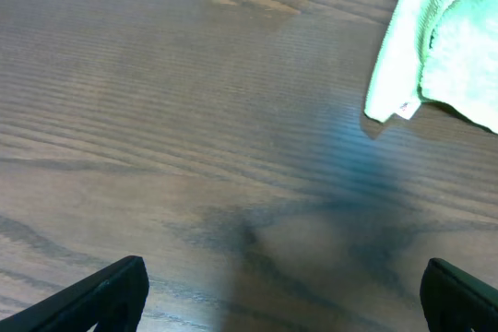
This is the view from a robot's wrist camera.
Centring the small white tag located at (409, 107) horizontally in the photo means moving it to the left.
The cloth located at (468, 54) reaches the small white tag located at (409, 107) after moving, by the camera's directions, 0.059 m left, 0.049 m down and 0.016 m back.
